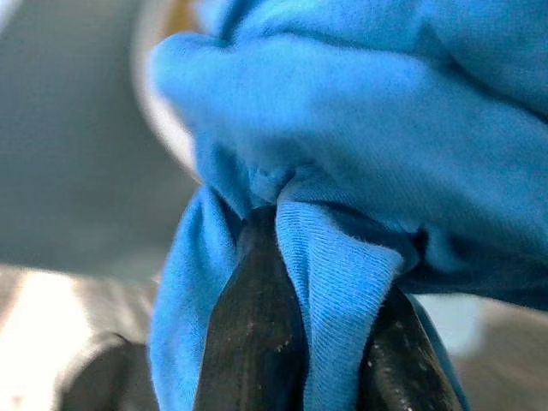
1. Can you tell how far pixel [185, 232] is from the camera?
104 mm
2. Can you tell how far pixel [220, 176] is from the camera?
98 mm
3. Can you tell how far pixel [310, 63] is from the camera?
63 mm
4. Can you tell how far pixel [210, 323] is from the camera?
62 mm
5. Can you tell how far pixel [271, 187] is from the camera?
87 mm
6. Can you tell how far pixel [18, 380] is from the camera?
841 mm
